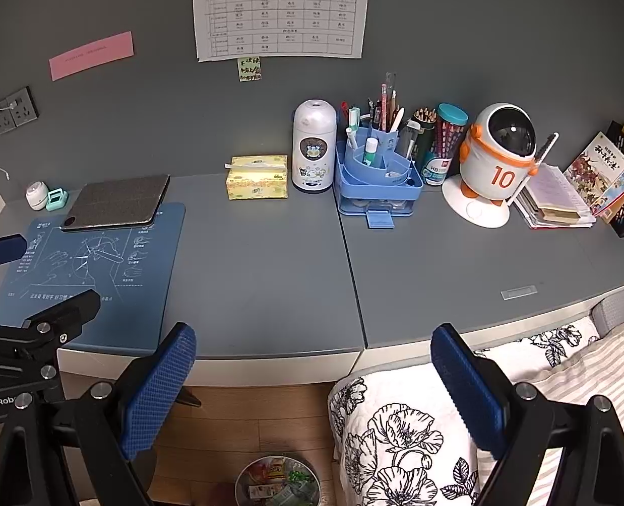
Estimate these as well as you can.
1. Which one is closer up, the desk at column 258, row 271 or the spot at pixel column 89, row 306?
the spot at pixel column 89, row 306
2. What's the 3D distance the spot at pixel column 508, row 228 to the desk at column 258, row 271, in cm?
54.7 cm
3. Give me the depth of the spot at pixel column 57, row 257. Answer in cm.
48.2 cm
4. Between the spot at pixel column 57, row 257 and the spot at pixel column 89, row 306, what's the distance, in cm?
53.7 cm
5. Could you tell me how far apart the spot at pixel column 529, row 350 and the spot at pixel column 76, row 167 really are, in cm?
111.1 cm
